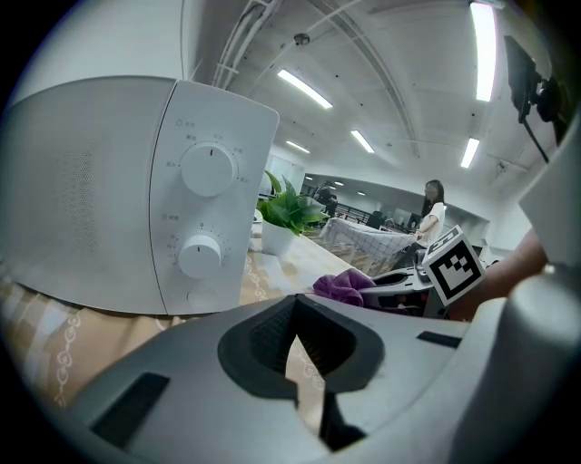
**How far from the cloth @ (345,285) is the spot at pixel (345,131) (m)?**
It's about 4.82 m.

**The spot at pixel (263,151) or the cloth @ (345,285): which one is farther away from the camera?**
Looks like the cloth @ (345,285).

**Tell me the distance from the viewpoint to the spot at pixel (337,145). In m, please.**
Estimated at 4.43 m.

**Relative to the spot at pixel (238,197), how far back does the spot at pixel (366,114) sit (m)?**
It's 2.35 m deeper.

